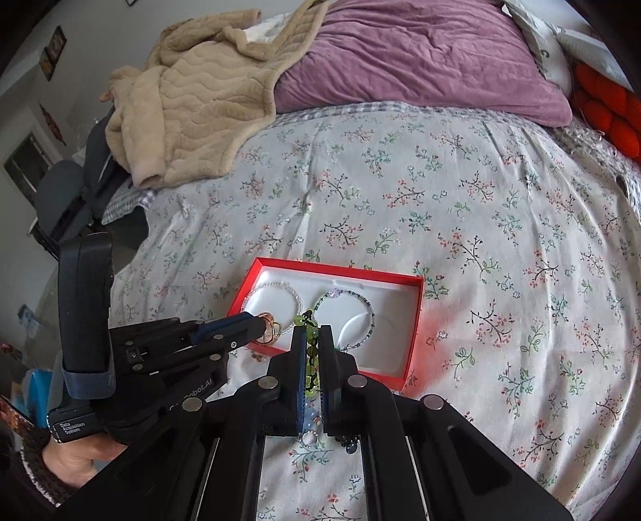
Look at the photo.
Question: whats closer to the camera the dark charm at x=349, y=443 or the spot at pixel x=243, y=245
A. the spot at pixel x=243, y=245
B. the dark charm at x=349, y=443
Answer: B

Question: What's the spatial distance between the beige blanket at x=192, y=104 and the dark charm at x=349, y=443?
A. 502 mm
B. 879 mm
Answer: B

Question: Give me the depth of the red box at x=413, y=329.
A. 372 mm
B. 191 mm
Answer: B

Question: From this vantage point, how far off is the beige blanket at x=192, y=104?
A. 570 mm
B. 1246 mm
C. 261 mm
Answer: A

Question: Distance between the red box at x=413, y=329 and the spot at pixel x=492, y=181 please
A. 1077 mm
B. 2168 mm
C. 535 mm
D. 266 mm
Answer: D

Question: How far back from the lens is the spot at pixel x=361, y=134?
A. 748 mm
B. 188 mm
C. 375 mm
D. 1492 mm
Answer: C

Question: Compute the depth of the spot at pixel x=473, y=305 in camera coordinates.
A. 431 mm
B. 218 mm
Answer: B

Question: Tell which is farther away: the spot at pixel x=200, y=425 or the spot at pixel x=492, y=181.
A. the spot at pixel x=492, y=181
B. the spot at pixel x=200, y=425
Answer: A

